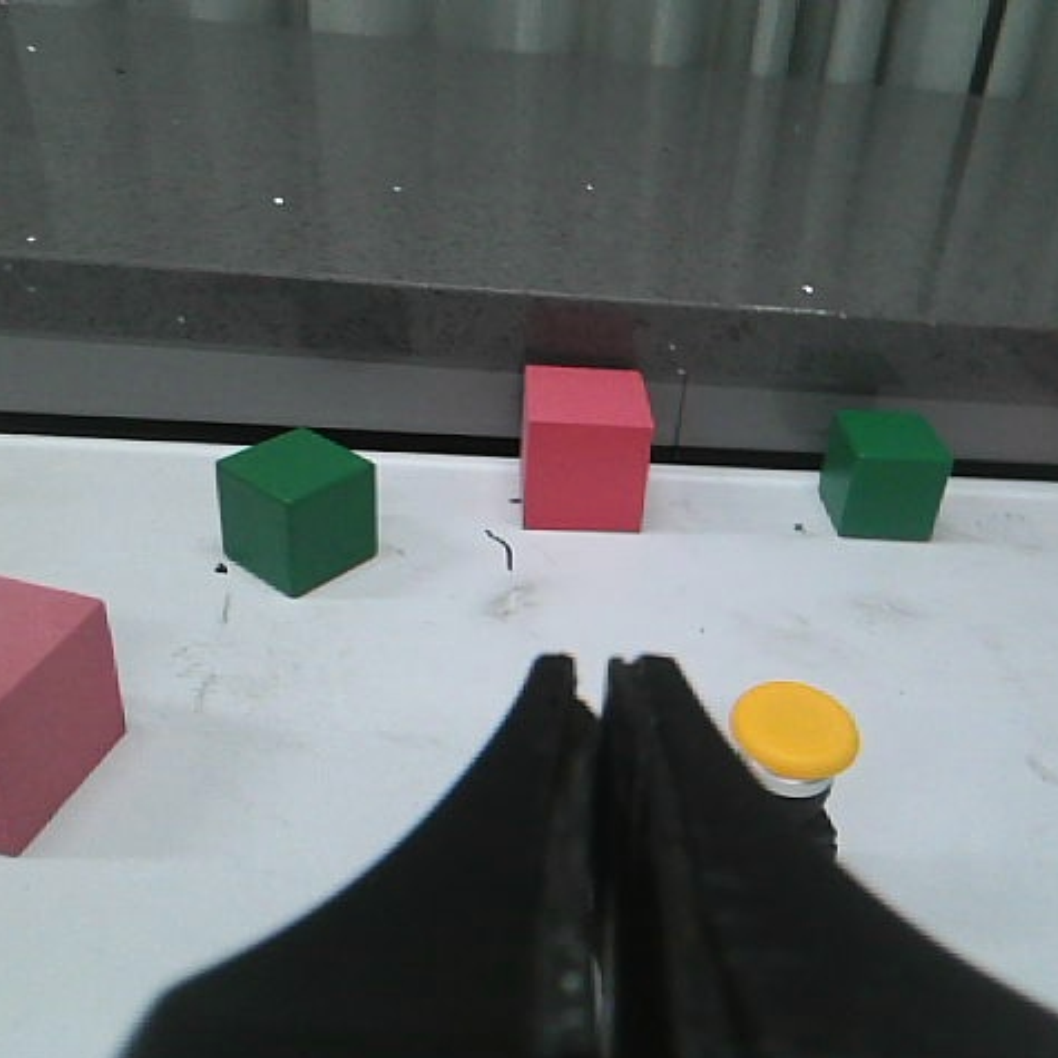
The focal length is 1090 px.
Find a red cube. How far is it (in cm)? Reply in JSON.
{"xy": [586, 424], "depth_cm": 50.4}
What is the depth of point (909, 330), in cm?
57.1
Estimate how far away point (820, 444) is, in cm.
61.1
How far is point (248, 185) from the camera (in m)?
0.64
